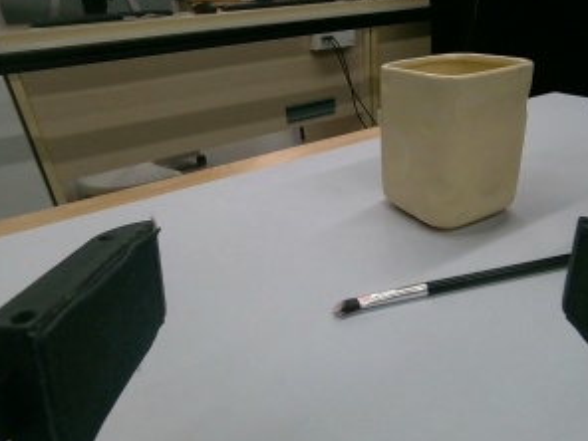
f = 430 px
Prompt: To get to the brush at x=455, y=283, what vertical direction in the photo does the cup at x=453, y=140 need to move in?
Response: down

Prompt: Should the brush at x=455, y=283 be slid right or left to be centred horizontally, assuming the camera doesn't move?
Response: left

Prompt: Would the cup at x=453, y=140 be too wide for fingers opened to 20 centimeters?
Response: no

Prompt: Does the cup at x=453, y=140 have to shift right or left so it's in the horizontal middle of the photo?
Response: left

